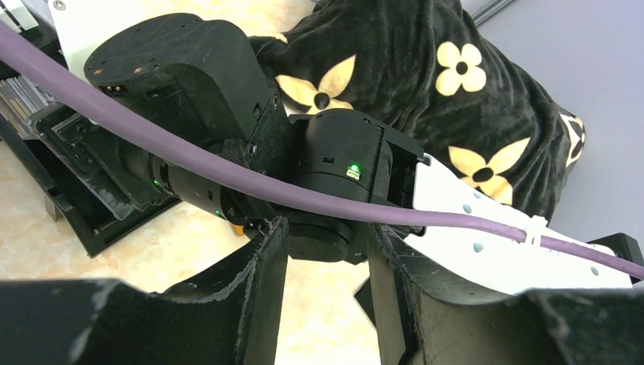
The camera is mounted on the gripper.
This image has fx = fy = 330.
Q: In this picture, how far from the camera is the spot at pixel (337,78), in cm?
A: Close to 51.9 cm.
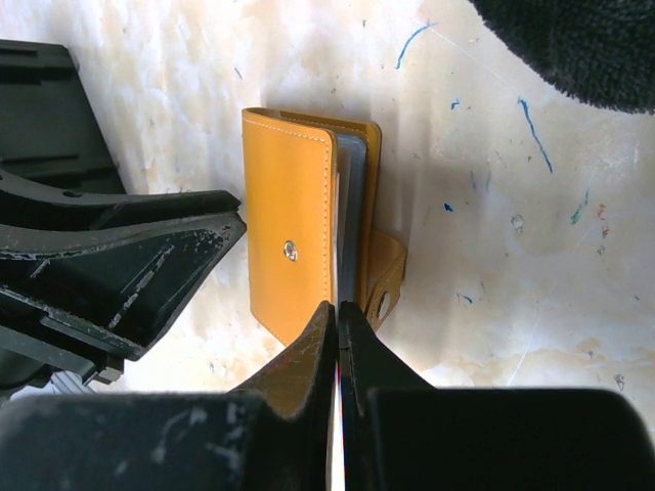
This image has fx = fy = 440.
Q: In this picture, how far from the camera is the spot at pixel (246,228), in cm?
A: Close to 22.8 cm.
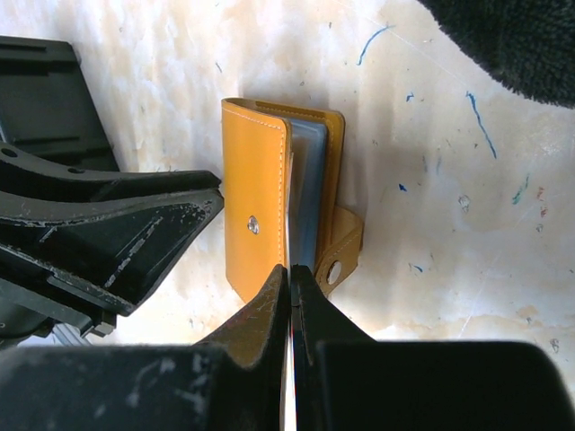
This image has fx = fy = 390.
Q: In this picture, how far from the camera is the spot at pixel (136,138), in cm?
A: Close to 32.4 cm.
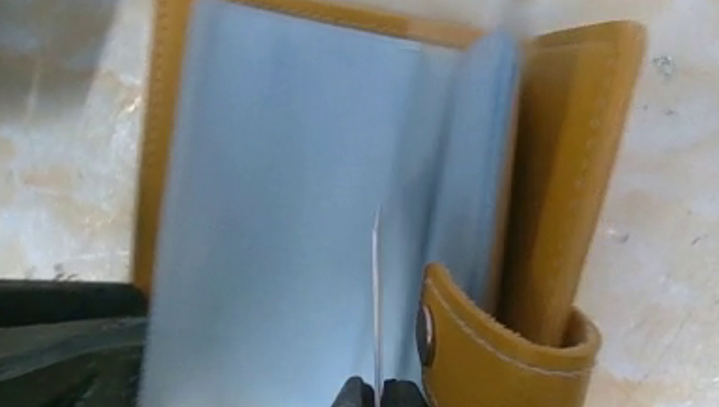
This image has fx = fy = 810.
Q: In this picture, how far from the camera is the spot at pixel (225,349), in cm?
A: Close to 20.1 cm.
